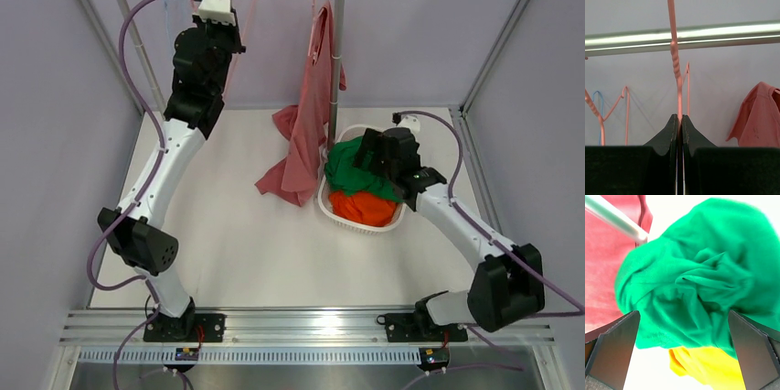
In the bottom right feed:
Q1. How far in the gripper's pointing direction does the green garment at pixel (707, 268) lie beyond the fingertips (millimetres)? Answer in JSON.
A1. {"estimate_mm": 39}

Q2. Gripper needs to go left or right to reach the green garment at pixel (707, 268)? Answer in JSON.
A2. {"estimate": "right"}

